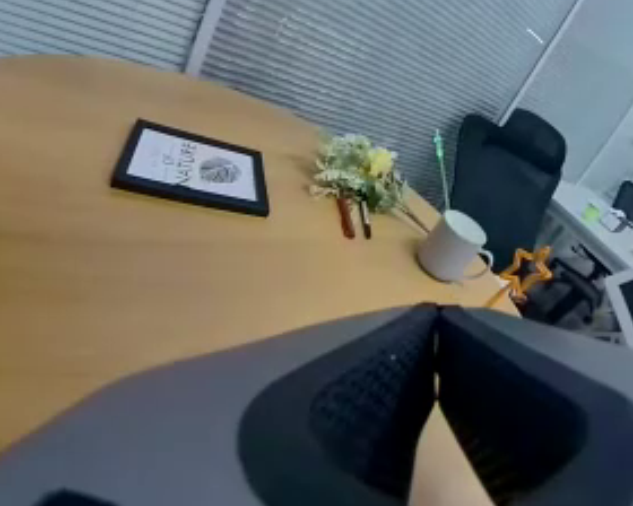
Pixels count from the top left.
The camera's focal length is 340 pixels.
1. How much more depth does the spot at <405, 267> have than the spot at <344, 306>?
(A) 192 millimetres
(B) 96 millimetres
(B)
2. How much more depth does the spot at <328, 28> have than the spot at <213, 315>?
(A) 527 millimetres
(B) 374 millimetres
(B)
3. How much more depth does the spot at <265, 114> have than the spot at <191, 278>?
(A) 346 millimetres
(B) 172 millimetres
(A)
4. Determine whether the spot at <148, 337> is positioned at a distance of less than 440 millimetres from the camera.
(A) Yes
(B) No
(A)
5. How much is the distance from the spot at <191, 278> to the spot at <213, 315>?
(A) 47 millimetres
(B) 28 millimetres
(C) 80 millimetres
(A)
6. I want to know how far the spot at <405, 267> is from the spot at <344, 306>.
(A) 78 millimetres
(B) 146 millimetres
(B)
